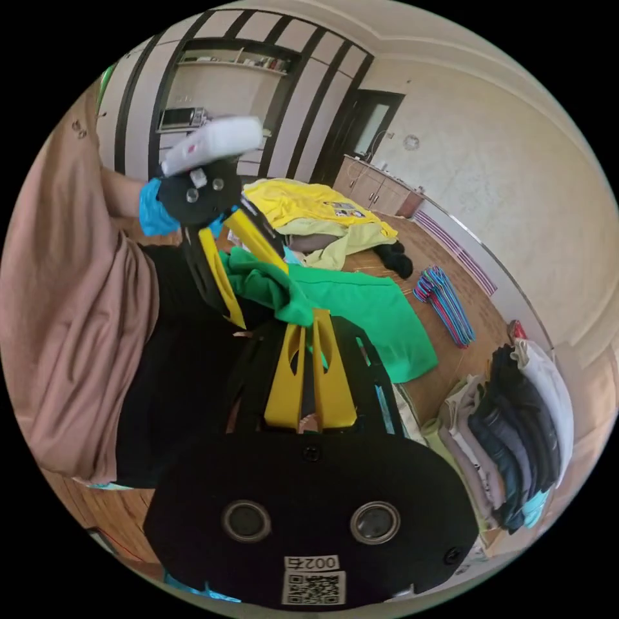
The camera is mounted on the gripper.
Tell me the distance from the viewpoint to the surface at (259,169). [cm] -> The depth of the surface at (259,169) is 272.4cm.
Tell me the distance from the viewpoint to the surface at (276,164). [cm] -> The depth of the surface at (276,164) is 278.3cm.
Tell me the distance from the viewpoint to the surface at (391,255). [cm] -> The depth of the surface at (391,255) is 85.8cm.
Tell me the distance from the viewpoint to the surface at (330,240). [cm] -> The depth of the surface at (330,240) is 73.0cm.
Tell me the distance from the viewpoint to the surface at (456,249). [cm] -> The depth of the surface at (456,249) is 185.7cm.
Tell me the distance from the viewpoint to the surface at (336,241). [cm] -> The depth of the surface at (336,241) is 72.7cm.
